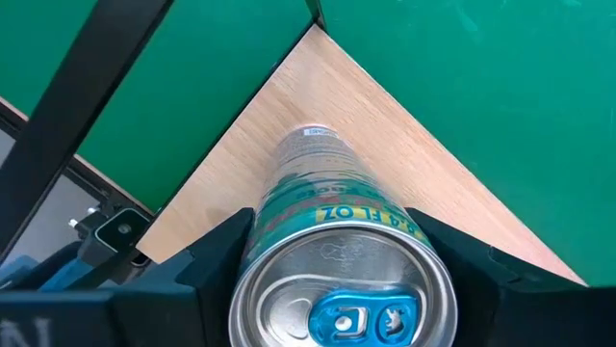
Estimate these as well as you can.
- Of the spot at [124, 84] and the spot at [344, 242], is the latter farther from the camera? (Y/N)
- N
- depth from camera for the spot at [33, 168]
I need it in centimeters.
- About 6.2 centimeters
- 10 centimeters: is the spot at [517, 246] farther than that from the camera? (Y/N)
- Y
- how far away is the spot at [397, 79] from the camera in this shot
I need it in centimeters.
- About 22.8 centimeters
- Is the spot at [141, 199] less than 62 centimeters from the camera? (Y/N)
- Y
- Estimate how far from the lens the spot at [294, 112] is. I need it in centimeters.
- About 19.2 centimeters
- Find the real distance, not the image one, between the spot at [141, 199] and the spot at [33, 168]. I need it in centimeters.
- About 22.2 centimeters
